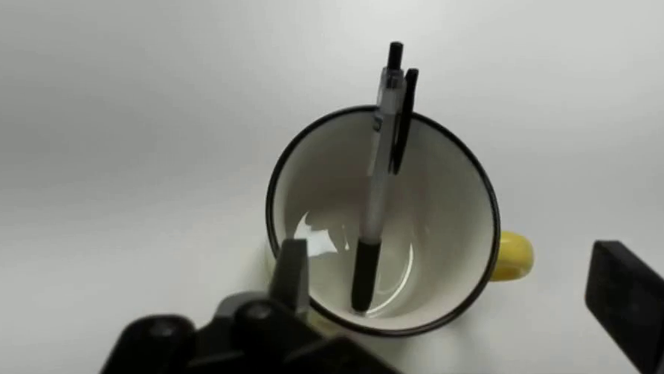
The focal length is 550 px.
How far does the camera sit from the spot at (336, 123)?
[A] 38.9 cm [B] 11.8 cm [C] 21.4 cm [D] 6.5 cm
[C]

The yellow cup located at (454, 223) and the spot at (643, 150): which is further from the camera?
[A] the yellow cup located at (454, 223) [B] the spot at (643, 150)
[B]

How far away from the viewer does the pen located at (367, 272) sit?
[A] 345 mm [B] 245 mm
[B]

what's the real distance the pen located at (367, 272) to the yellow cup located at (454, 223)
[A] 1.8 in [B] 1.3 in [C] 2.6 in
[A]

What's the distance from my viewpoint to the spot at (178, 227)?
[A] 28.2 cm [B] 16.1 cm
[A]

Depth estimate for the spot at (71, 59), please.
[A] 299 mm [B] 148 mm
[A]

